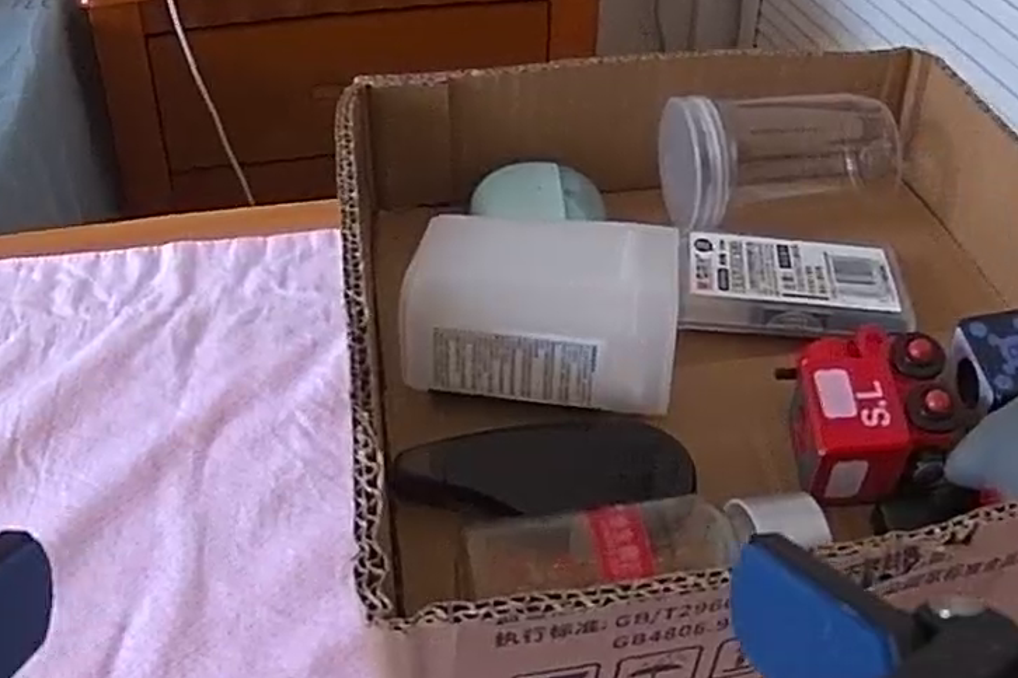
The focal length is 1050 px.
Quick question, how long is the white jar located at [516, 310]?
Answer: 8.1 cm
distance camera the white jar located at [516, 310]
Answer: 30.6 cm
